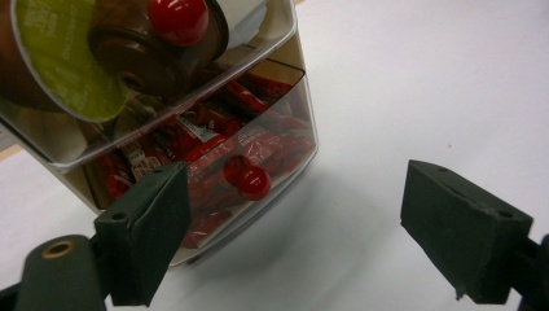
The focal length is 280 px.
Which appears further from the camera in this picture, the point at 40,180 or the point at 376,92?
the point at 40,180

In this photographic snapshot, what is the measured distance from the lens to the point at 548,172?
0.17 m

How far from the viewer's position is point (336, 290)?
14.9 cm

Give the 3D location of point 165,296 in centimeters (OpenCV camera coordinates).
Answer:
(-6.6, 8.5, 16.9)

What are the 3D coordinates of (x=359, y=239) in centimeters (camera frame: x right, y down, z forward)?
(5.0, 4.9, 16.6)

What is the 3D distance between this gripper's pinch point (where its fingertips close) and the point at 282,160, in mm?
59

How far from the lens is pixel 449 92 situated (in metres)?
0.24

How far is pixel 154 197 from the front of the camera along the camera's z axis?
0.07m

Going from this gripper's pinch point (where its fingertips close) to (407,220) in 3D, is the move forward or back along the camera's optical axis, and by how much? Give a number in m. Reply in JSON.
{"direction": "back", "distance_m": 0.021}

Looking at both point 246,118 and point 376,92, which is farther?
point 376,92

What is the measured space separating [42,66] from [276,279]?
0.470 ft

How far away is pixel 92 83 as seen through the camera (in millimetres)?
105

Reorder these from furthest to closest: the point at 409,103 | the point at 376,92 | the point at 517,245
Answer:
the point at 376,92, the point at 409,103, the point at 517,245

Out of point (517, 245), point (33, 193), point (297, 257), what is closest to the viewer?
point (517, 245)

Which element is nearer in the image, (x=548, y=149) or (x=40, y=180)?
(x=548, y=149)

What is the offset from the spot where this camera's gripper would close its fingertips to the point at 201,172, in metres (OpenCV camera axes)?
(-0.047, 0.001, 0.029)

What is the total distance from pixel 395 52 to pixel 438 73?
0.195 feet

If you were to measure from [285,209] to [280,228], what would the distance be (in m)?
0.01

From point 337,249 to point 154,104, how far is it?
12.5cm

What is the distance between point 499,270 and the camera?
64mm

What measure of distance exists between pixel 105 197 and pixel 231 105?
0.252 ft

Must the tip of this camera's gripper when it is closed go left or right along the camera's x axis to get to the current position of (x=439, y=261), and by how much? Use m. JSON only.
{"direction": "right", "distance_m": 0.037}

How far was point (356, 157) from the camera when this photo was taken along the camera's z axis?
211mm

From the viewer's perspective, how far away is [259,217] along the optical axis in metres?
0.19

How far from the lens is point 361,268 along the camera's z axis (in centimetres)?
15.3

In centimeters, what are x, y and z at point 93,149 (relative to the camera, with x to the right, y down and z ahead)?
(-6.8, -0.2, 10.6)
